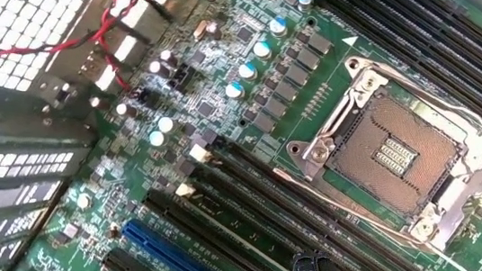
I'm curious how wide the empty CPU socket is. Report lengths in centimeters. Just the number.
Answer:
5.8
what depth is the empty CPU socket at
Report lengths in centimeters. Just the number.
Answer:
19.4
